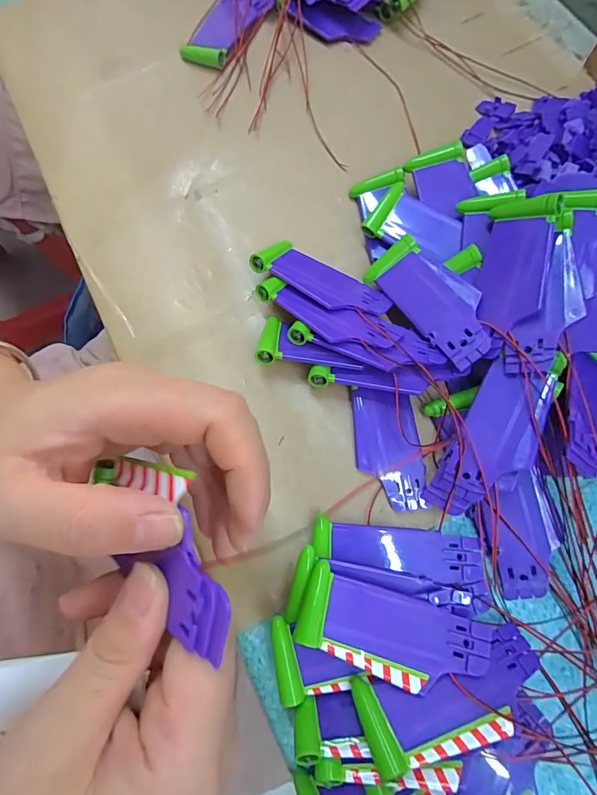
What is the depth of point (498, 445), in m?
0.217
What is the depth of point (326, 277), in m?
0.258
